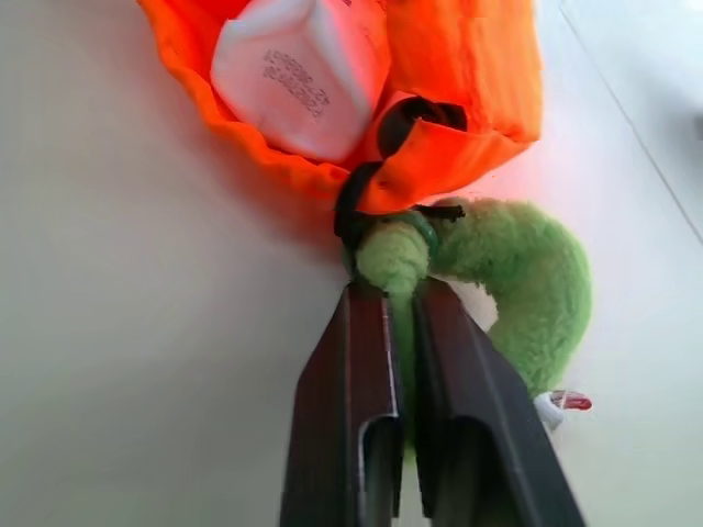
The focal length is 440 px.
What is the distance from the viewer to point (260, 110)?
103 mm

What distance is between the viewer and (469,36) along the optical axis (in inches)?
3.52

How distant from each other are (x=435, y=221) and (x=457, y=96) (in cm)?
2.8

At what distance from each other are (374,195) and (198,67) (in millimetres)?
58

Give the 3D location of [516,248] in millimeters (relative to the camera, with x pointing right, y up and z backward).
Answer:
(39, 3, -100)

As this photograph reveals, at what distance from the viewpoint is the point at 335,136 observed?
0.101m

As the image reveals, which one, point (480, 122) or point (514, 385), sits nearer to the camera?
point (514, 385)

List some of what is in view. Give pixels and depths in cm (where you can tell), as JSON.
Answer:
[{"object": "white tube", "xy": [298, 71], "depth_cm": 9.8}, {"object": "green ring", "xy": [516, 276]}]

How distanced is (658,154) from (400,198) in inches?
8.70

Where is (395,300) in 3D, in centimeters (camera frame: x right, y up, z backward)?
(0.9, -0.7, -7.9)

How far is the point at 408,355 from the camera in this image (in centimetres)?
7.5

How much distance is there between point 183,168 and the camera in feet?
0.358

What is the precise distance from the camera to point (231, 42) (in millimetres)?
99

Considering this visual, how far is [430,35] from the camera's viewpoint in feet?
0.292

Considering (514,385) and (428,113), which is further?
(428,113)

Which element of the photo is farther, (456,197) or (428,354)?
(456,197)

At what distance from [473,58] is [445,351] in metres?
0.062

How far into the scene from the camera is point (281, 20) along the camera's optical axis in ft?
0.310
